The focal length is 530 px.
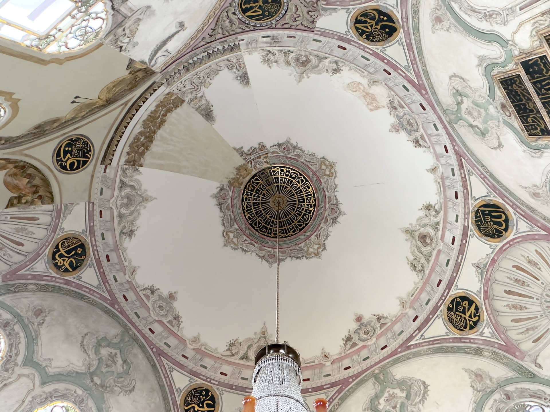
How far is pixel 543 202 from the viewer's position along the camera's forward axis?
8.89m

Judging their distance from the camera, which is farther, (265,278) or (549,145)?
(265,278)

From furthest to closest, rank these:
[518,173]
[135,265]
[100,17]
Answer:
[135,265]
[518,173]
[100,17]

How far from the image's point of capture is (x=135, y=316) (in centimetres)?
1068

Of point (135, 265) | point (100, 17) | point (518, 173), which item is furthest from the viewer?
point (135, 265)

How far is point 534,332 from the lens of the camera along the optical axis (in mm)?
9445

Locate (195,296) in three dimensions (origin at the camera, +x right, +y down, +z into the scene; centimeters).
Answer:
(-176, 201, 1167)

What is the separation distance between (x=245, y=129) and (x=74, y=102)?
12.1 ft

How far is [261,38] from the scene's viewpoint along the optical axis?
929 cm

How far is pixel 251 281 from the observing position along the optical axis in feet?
39.5

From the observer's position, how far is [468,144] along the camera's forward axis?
31.0 feet

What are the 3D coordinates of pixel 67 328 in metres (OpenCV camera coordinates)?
(-3.92, 2.32, 9.97)

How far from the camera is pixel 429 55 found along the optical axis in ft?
28.7

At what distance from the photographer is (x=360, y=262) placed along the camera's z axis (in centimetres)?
1173

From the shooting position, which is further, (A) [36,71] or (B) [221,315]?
(B) [221,315]

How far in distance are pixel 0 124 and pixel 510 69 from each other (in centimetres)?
770

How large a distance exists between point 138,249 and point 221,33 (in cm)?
472

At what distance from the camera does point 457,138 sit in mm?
9562

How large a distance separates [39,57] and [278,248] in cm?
633

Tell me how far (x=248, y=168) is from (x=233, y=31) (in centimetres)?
335

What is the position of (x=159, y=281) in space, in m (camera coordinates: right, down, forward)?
(-2.46, 1.60, 11.26)

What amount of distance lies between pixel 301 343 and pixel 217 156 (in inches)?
178

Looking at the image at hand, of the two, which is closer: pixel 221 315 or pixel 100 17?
pixel 100 17
